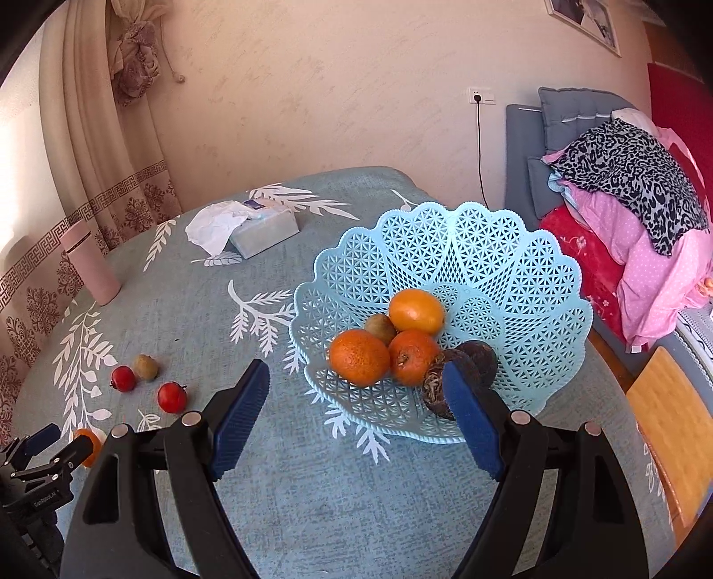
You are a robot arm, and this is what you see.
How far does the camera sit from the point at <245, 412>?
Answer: 3.3 inches.
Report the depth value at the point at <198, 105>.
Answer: 32.9 inches.
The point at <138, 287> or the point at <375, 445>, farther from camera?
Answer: The point at <138, 287>.
